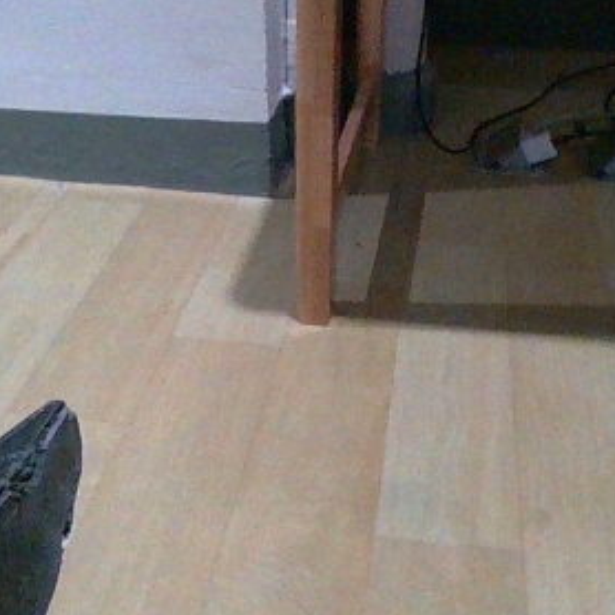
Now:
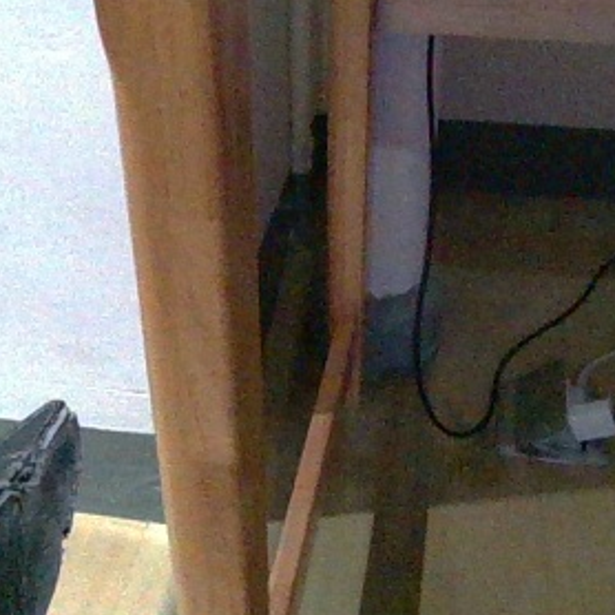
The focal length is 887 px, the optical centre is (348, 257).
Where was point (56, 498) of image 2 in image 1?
on the gripper
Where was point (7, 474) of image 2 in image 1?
on the gripper
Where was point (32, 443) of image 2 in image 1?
on the gripper
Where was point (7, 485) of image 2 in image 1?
on the gripper
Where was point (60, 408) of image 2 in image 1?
on the gripper
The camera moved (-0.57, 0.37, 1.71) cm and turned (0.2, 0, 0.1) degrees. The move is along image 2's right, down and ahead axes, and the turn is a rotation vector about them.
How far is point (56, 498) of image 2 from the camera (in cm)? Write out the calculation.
Match in image 1: it moves with the camera, so can't triangulate
Depth by eye ≈ 9.6 cm
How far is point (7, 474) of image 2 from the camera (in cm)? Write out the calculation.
Match in image 1: it moves with the camera, so can't triangulate
Depth by eye ≈ 8.6 cm
